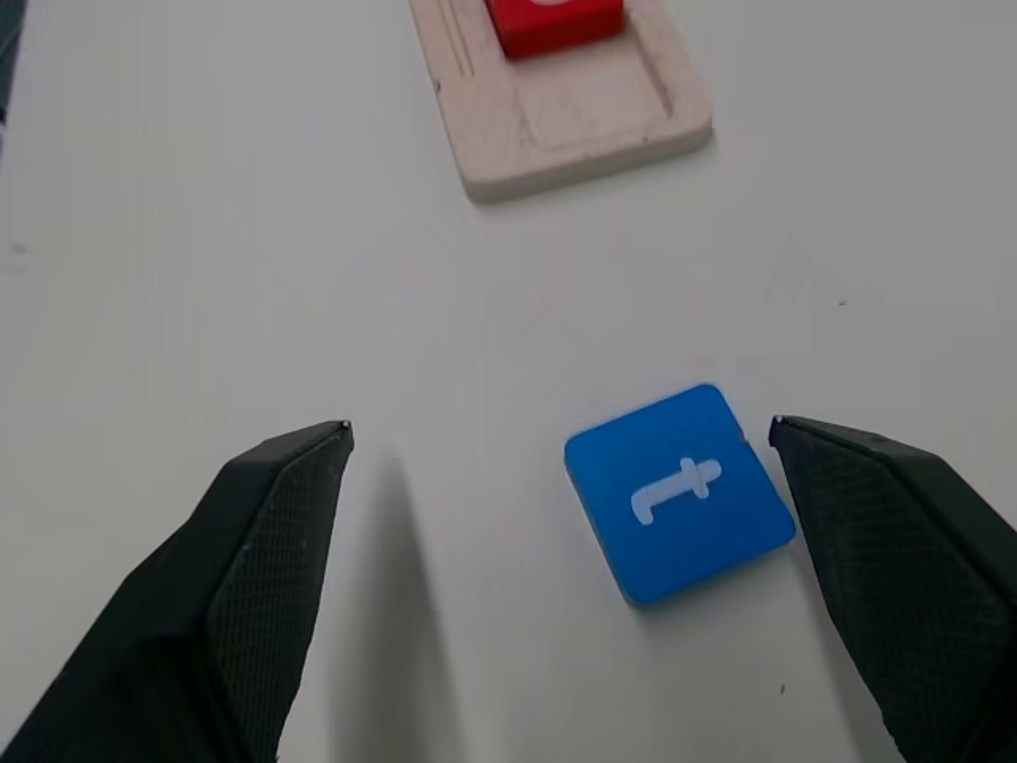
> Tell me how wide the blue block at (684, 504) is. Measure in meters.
It's about 0.031m across.
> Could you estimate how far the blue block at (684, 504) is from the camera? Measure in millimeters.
107mm, roughly.
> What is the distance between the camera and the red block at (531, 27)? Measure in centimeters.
About 16.0cm.
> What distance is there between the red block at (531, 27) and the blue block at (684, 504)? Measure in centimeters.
That's roughly 12.6cm.
